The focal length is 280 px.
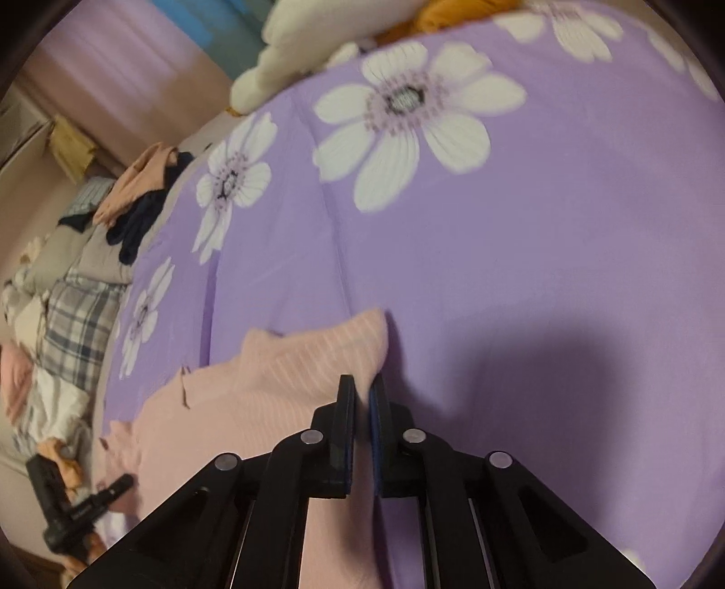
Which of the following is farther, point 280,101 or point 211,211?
point 211,211

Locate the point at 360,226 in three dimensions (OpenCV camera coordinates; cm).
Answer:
(-0.1, -6.3, 20.0)

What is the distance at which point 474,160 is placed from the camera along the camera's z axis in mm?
167

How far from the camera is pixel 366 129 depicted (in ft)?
0.77

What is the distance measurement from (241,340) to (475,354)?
0.18 meters

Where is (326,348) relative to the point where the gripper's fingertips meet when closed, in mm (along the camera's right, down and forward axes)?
(-20, -16, 22)

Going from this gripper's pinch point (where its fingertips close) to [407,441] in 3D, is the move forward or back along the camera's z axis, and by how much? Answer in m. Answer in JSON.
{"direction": "back", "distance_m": 0.055}

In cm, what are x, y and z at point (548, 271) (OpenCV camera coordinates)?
(9.3, -2.0, 11.7)

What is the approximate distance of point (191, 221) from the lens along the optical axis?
1.456ft

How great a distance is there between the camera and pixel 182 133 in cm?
92.8

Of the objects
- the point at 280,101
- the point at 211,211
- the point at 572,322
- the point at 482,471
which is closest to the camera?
the point at 482,471

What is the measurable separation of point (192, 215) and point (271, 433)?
1.546ft

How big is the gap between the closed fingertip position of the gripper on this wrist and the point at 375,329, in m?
0.03

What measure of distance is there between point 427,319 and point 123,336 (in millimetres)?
686

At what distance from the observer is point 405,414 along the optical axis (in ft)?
0.30

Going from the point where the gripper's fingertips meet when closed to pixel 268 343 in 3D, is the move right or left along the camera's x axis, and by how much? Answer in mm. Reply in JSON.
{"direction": "left", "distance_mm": 63}

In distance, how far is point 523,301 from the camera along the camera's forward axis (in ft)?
0.39

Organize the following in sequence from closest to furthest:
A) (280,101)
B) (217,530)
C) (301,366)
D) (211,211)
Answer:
(217,530) < (301,366) < (280,101) < (211,211)

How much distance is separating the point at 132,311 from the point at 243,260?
0.48 metres

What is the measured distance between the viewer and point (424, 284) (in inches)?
6.00

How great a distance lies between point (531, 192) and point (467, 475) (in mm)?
157

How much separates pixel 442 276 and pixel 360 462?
0.341ft

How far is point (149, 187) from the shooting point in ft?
1.53

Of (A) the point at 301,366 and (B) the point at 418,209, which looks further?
(B) the point at 418,209

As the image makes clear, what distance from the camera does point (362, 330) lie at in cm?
14.6

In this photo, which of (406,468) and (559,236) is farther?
(559,236)

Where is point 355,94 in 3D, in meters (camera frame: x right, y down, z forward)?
(-0.007, -0.252, 0.254)
